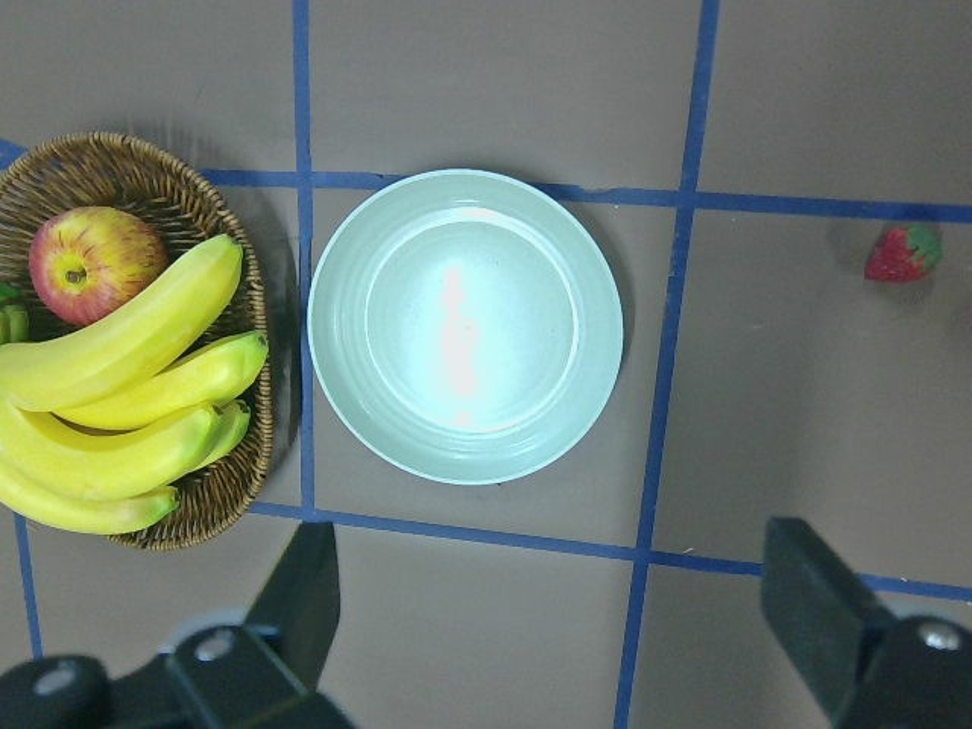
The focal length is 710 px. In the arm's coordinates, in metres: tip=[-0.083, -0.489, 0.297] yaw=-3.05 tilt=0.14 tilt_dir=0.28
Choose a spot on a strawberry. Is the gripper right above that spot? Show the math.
Strawberry: at (905, 254)
Spot straight below the gripper: (588, 319)
Gap right in the picture ≈ 0.169 m
Gap up in the picture ≈ 0.039 m
Picture right, in the arm's axes = (cos(yaw), sin(yaw)) = (cos(-3.05), sin(-3.05)) = (-0.996, -0.091)
Picture up, in the arm's axes = (-sin(yaw), cos(yaw)) = (0.091, -0.996)
Move = gap right · picture right + gap up · picture up = 0.169 · (-0.996, -0.091) + 0.039 · (0.091, -0.996) = (-0.165, -0.054) m
Goal = tip + move = (-0.083, -0.489) + (-0.165, -0.054) = (-0.248, -0.543) m
Distance to move = √((-0.165)² + (-0.054)²) = 0.174 m
Lined up (within 0.02 m)? 0.174 ≥ 0.02, so no
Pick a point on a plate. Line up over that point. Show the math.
Plate: at (467, 330)
Spot straight below the gripper: (588, 319)
Gap right in the picture ≈ -0.077 m
Gap up in the picture ≈ -0.009 m
Picture right, in the arm's axes = (cos(yaw), sin(yaw)) = (cos(-3.05), sin(-3.05)) = (-0.996, -0.091)
Picture up, in the arm's axes = (-sin(yaw), cos(yaw)) = (0.091, -0.996)
Move = gap right · picture right + gap up · picture up = -0.077 · (-0.996, -0.091) + (-0.009) · (0.091, -0.996) = (0.076, 0.016) m
Goal = tip + move = (-0.083, -0.489) + (0.076, 0.016) = (-0.007, -0.473) m
Distance to move = √(0.076² + 0.016²) = 0.078 m
Lined up before moving (within 0.02 m)? 0.078 ≥ 0.02, so no
